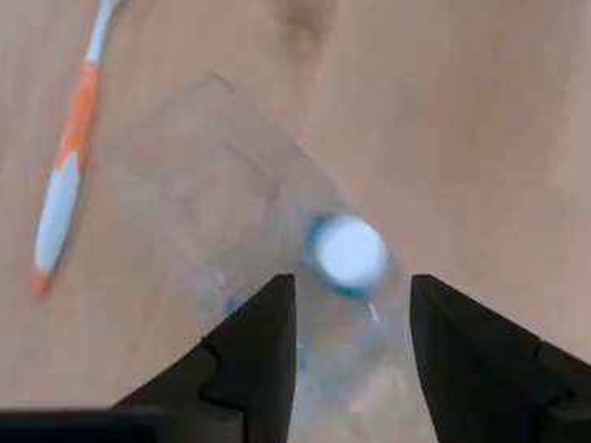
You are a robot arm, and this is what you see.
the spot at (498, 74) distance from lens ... 287 millimeters
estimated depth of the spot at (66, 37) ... 280 millimeters
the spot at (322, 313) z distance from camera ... 267 millimeters
